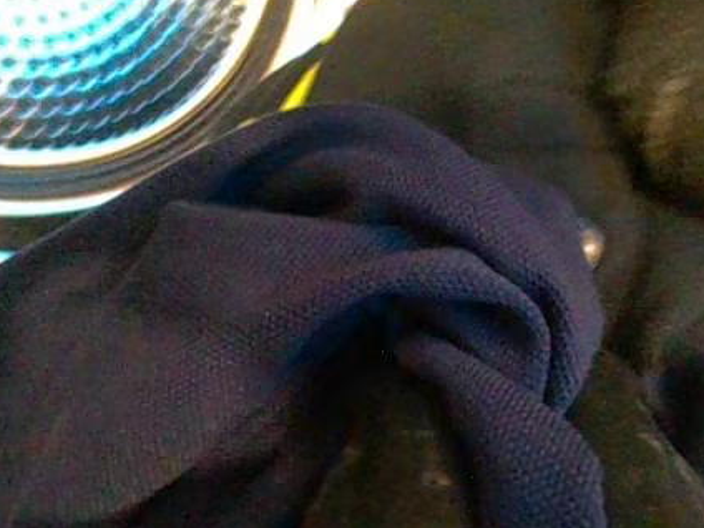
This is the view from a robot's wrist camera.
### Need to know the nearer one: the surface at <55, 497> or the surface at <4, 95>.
surface at <55, 497>

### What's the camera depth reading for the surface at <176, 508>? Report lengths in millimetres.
84

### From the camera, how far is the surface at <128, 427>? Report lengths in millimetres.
81

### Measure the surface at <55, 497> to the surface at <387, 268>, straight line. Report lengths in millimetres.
54

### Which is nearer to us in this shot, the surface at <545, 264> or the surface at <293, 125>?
surface at <545, 264>

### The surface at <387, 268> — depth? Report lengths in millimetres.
68

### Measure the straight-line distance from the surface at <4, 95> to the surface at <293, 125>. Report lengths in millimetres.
426

